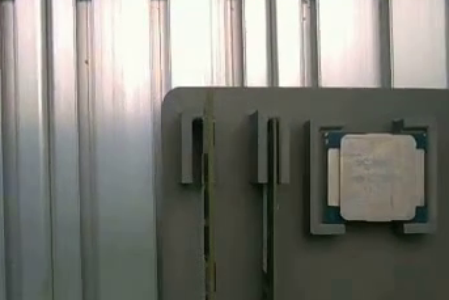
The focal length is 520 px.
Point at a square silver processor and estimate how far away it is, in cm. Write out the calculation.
Pixel: (375, 170)
Edge pixels: (329, 178), (424, 178)
Apparent span = 424 - 329 = 95 px
Physical span ≈ 4.8 cm
Distance from the camera = focal length × physical span / apparent span = 520 × 4.8 / 95 = 26.3 cm
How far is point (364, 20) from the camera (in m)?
0.275
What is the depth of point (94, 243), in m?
0.271
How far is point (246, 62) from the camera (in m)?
0.274
